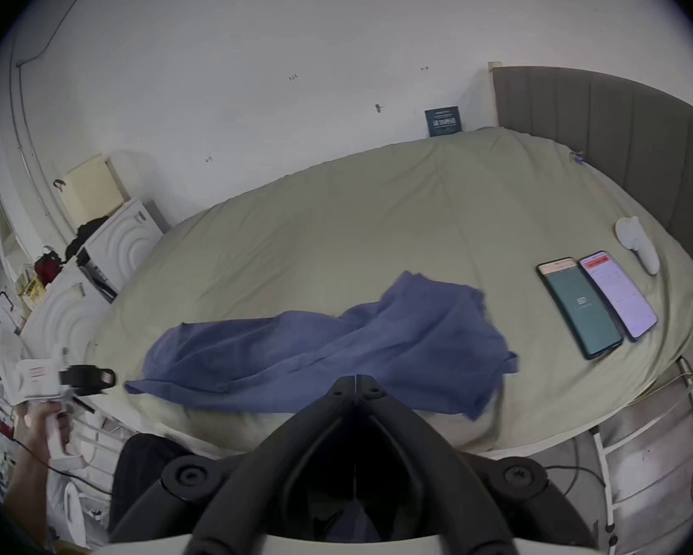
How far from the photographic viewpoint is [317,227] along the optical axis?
1.853ft

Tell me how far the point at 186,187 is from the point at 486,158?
5.329 ft

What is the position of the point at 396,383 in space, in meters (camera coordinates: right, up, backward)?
(0.051, -0.110, -0.228)

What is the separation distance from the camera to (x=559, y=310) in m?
0.231

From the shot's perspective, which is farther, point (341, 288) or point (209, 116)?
point (209, 116)

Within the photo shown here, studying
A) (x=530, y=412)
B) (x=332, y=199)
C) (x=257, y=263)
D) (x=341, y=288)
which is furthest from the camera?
(x=332, y=199)

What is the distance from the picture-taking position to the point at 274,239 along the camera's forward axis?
594 mm

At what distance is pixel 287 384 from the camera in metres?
0.280

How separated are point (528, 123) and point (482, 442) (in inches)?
40.20

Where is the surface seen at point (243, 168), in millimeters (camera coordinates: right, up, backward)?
(-587, 613, -1179)

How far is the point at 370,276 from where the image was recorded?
15.30 inches

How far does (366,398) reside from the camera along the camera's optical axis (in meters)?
0.085

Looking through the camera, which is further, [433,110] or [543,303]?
[433,110]

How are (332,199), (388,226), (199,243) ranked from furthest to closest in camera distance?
1. (199,243)
2. (332,199)
3. (388,226)

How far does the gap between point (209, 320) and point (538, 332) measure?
56.3 centimetres

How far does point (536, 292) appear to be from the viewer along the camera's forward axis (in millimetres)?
263

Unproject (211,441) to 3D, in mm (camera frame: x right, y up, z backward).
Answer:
(-204, -243, -263)

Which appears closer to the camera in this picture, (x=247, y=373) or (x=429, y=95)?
(x=247, y=373)

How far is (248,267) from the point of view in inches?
21.13

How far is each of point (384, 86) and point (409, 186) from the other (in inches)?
28.38

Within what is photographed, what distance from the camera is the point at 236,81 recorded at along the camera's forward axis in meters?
0.846

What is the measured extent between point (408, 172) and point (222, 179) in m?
1.117

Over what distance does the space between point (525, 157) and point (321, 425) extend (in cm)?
79.0
